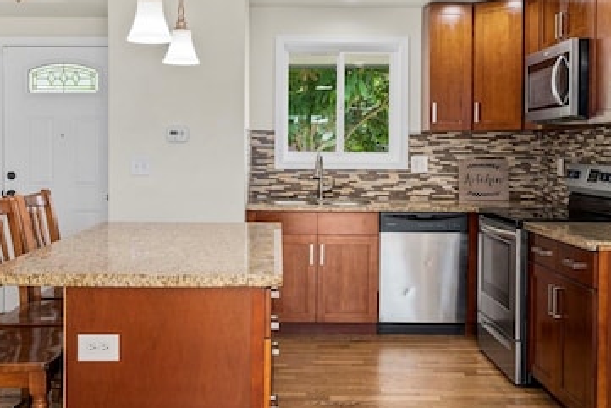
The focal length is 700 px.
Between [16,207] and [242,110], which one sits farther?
[242,110]

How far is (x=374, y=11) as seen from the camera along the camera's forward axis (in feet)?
16.2

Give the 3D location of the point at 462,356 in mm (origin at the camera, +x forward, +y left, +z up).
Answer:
(4202, -922, -887)

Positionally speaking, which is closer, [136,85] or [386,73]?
[136,85]

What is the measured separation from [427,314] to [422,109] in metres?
1.41

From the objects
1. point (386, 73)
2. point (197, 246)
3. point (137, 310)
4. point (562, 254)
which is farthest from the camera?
point (386, 73)

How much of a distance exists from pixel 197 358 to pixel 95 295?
1.12ft

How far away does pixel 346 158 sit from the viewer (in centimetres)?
509

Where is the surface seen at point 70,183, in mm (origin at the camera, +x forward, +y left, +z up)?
(4945, 1661, 146)

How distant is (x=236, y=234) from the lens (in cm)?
294

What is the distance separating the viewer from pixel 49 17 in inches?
193

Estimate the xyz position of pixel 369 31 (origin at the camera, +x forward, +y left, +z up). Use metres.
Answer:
(4.96, -0.46, 1.24)

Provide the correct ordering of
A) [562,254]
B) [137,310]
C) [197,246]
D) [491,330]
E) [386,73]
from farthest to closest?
[386,73] → [491,330] → [562,254] → [197,246] → [137,310]

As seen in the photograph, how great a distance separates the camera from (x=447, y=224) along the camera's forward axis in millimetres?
4569

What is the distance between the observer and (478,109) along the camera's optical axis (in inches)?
184

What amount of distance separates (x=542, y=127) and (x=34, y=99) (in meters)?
3.48

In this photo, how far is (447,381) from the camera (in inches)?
147

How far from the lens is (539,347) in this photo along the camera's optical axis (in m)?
3.52

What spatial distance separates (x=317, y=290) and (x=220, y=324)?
2611 mm

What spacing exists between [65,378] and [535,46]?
346 centimetres

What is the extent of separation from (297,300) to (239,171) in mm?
999

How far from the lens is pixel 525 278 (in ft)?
11.9

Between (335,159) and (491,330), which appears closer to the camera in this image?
(491,330)
